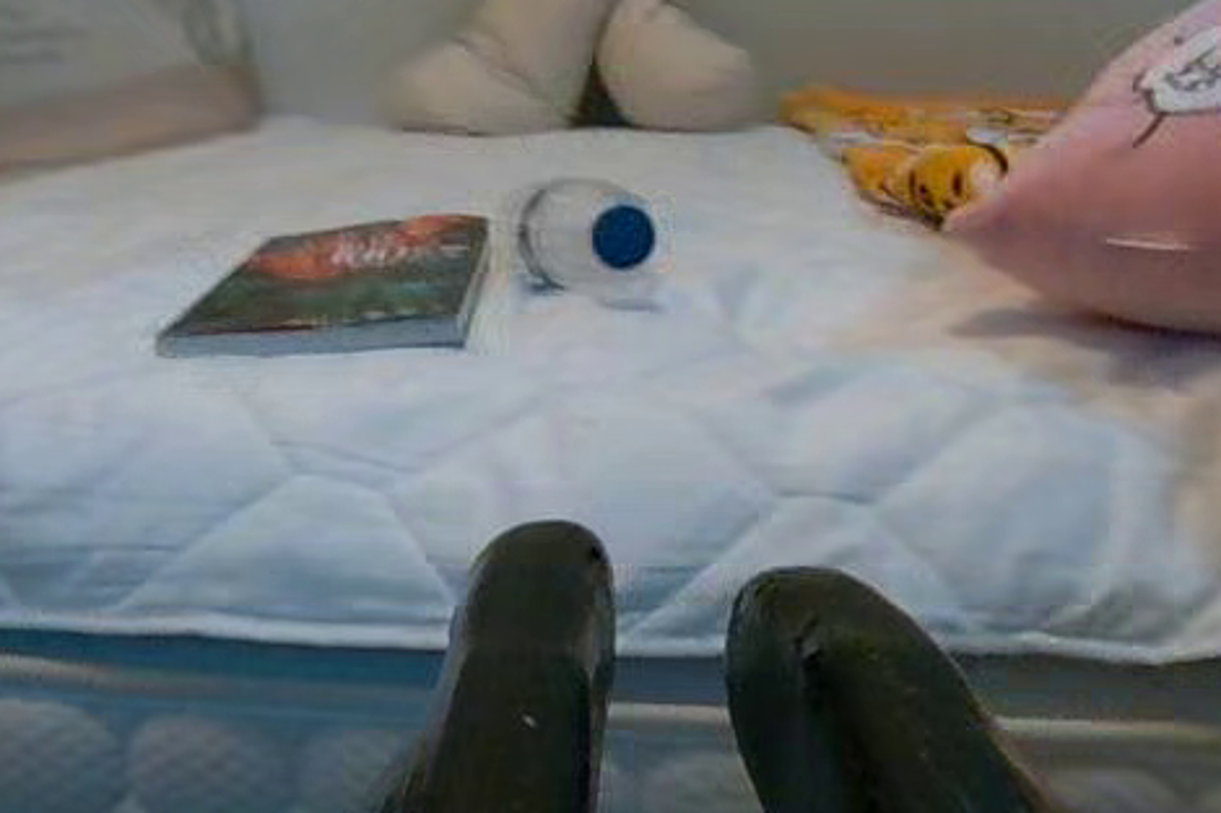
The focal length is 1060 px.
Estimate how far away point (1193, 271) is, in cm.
42.3
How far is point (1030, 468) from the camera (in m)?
0.404
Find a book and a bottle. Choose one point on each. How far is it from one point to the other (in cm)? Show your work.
Book: pixel (393, 281), depth ~ 53.6 cm
Bottle: pixel (583, 235), depth ~ 52.9 cm
Difference in the image plane ~ 9.8 cm
Depth difference = 53.6 - 52.9 = 0.7 cm
Distance = sqrt(difference in the image plane**2 + depth difference**2) = sqrt(9.8**2 + 0.7**2) = 9.8 cm
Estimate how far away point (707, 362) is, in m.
0.461
